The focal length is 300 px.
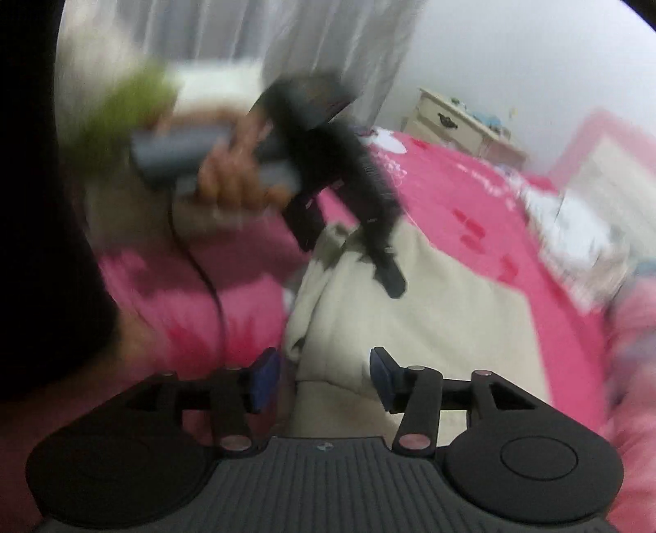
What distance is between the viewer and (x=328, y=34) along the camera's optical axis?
42.91 inches

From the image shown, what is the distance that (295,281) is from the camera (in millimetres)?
313

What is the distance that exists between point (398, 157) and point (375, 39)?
40.99 inches

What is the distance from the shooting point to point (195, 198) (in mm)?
203

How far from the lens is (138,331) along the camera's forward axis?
0.737 ft

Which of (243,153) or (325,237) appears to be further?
(325,237)

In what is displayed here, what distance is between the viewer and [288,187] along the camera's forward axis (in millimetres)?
222

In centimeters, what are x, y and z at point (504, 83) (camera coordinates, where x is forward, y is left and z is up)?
(124.4, -102.1, 111.8)

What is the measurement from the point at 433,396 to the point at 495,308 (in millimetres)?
245

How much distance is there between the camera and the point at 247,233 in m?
0.337

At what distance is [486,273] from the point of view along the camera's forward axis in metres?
0.442

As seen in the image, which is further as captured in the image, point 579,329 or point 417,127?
point 417,127

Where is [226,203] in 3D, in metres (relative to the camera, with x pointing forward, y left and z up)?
(0.204, 0.069, 0.054)

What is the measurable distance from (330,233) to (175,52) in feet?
4.289

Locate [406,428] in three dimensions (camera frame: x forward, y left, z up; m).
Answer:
(0.062, -0.018, -0.033)

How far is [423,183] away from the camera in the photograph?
57.5cm

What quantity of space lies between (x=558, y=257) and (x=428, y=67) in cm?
135.6

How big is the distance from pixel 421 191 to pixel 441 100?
115.3cm

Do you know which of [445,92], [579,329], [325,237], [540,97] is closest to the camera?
[325,237]

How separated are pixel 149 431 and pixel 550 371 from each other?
463mm

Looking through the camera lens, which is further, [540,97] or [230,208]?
[540,97]

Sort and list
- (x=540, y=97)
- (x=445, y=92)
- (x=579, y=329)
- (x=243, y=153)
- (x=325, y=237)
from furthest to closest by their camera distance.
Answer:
(x=445, y=92) > (x=540, y=97) > (x=579, y=329) > (x=325, y=237) > (x=243, y=153)

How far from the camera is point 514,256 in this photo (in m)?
0.520
